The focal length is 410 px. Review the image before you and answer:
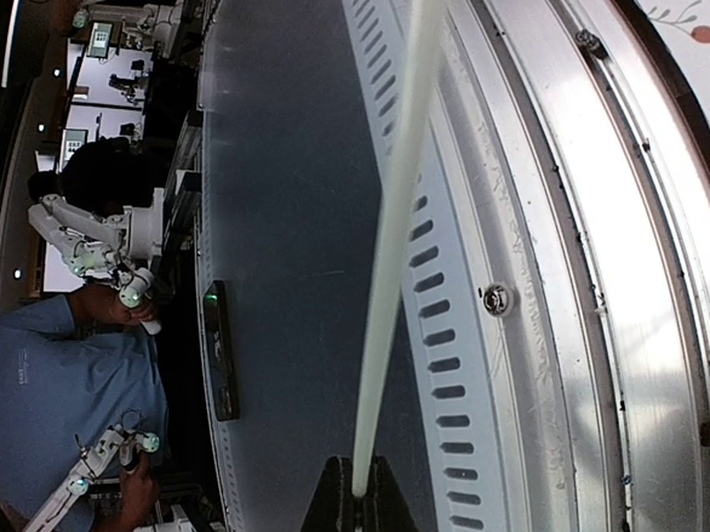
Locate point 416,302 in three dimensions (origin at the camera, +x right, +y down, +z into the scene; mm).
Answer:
(26, 15, 171)

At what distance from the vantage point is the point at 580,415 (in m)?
0.106

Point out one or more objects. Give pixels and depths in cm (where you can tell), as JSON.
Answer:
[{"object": "thin white pole", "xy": [394, 216]}, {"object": "metal rail", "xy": [545, 276], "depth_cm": 12.1}]

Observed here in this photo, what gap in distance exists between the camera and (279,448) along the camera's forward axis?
0.296 metres

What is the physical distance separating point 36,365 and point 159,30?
0.937 m

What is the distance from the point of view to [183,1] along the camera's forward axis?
0.934 meters

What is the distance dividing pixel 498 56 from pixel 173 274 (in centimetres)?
81.1

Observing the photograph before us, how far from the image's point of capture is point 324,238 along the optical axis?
0.239 metres

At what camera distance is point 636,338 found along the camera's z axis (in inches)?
3.70

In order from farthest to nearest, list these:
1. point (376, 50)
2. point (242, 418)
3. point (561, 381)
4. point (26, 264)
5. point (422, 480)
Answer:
point (26, 264)
point (242, 418)
point (376, 50)
point (422, 480)
point (561, 381)

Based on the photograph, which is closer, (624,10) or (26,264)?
(624,10)

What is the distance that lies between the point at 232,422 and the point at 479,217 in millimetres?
367

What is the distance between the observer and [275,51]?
12.94 inches

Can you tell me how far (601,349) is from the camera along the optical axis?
4.09 inches

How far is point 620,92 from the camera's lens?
0.098m

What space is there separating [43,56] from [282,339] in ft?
2.957

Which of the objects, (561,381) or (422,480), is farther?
(422,480)

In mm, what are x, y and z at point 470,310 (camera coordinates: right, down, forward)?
(42, 16, 146)
